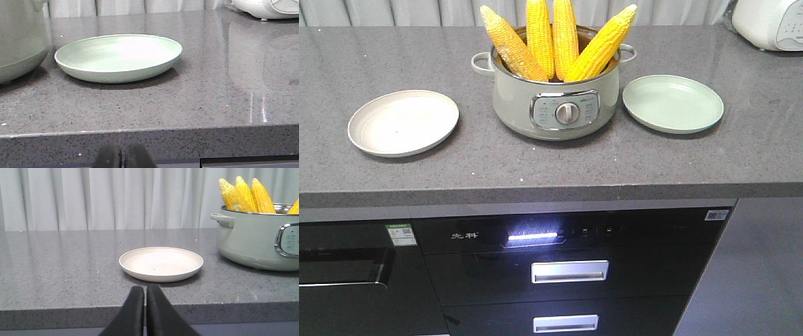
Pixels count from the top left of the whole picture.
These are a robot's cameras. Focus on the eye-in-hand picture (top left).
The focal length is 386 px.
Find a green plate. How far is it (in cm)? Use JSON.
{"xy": [117, 57], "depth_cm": 64.1}
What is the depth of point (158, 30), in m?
0.83
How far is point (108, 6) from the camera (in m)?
1.03
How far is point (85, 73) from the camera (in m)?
0.53
